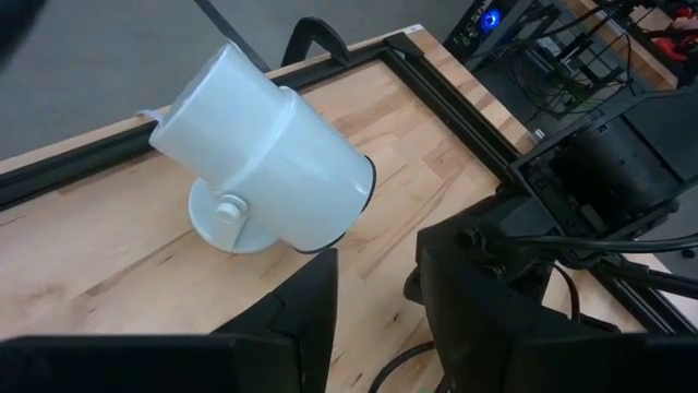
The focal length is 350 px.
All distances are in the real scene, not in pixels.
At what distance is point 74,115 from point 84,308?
1271 millimetres

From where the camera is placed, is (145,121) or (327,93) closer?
(145,121)

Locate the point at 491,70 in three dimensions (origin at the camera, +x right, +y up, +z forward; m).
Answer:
(0.918, 0.850, 2.304)

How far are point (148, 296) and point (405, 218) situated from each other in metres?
0.297

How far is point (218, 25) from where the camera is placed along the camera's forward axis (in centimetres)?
172.1

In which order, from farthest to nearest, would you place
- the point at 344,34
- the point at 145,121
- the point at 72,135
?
the point at 344,34 > the point at 72,135 > the point at 145,121

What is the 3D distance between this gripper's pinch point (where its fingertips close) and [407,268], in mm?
326

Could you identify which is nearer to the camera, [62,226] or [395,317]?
[62,226]

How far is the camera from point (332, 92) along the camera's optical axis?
0.525m

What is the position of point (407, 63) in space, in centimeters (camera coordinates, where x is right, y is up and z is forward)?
(9.9, 24.1, 62.4)

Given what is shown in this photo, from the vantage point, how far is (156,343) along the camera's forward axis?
34 mm

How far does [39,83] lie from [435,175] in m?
1.454

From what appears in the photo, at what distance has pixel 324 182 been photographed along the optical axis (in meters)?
0.268

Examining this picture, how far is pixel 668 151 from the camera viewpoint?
0.215m

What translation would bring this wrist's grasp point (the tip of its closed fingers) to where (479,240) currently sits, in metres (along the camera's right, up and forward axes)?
(0.068, -0.006, 0.106)

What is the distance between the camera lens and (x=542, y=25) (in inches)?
97.08

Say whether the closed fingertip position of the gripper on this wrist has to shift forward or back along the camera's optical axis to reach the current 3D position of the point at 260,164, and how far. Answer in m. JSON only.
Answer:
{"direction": "forward", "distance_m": 0.134}

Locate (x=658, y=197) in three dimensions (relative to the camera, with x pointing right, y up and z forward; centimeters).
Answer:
(18.5, 0.2, 21.1)

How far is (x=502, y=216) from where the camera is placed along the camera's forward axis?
0.709ft

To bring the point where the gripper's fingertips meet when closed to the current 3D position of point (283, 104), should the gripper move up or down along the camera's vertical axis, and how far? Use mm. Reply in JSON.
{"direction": "up", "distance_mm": 88}

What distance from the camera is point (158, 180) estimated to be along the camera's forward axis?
35.4 cm

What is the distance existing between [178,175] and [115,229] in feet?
0.260

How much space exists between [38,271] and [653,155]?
449 mm

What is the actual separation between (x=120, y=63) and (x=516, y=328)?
1.734m

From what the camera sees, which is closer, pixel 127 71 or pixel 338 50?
pixel 338 50

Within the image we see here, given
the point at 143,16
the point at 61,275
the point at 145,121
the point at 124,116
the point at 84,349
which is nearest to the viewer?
the point at 84,349

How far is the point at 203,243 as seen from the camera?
13.43 inches
